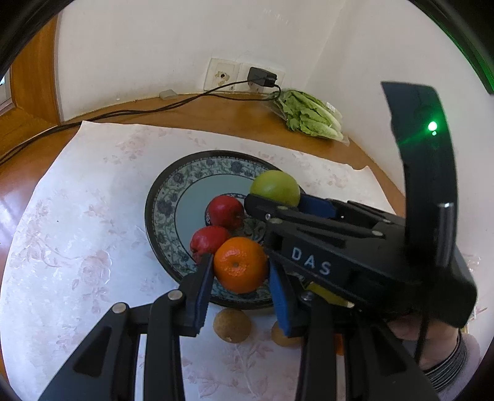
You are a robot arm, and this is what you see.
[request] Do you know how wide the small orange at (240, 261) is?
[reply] 3.1 centimeters.
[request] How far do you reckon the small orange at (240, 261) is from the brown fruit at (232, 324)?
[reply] 4.7 centimeters.
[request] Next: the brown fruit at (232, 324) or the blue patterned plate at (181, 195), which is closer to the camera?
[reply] The brown fruit.
